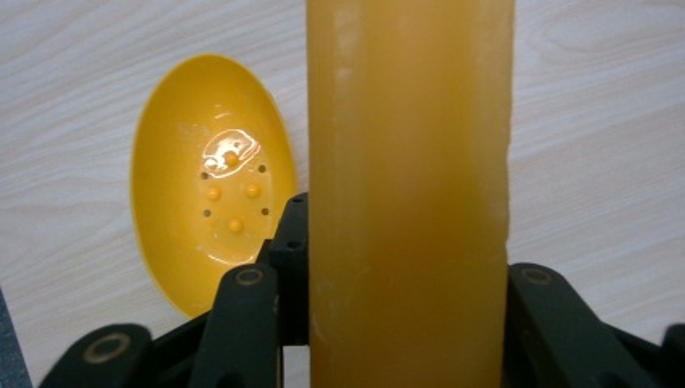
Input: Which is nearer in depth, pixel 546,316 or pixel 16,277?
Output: pixel 546,316
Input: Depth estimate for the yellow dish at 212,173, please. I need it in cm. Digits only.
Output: 19.2
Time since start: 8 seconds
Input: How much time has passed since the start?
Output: 8 seconds
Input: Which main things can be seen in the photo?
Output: An amber bar, a yellow dish, a black gripper and a pale tabletop.
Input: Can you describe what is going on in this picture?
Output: A black gripper is holding a translucent amber bar close to the camera. Behind it, a glossy yellow oval dish rests on a pale wood-grain surface.
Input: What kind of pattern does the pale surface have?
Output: It has a streaky wood-grain pattern.
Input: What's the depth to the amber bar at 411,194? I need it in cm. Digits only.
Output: 5.6
